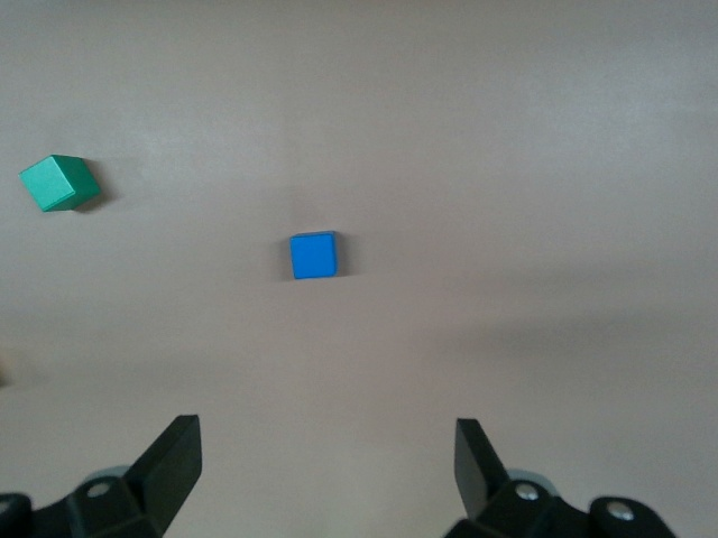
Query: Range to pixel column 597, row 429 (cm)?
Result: I'd estimate 59.0 cm.
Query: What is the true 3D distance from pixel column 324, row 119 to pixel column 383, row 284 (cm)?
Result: 21.5 cm
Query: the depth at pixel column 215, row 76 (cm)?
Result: Approximately 51.4 cm.
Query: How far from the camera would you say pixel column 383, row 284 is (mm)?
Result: Depth: 558 mm.
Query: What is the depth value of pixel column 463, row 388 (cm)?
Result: 58.2 cm, roughly.
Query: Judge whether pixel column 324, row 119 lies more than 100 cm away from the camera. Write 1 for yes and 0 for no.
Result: 0
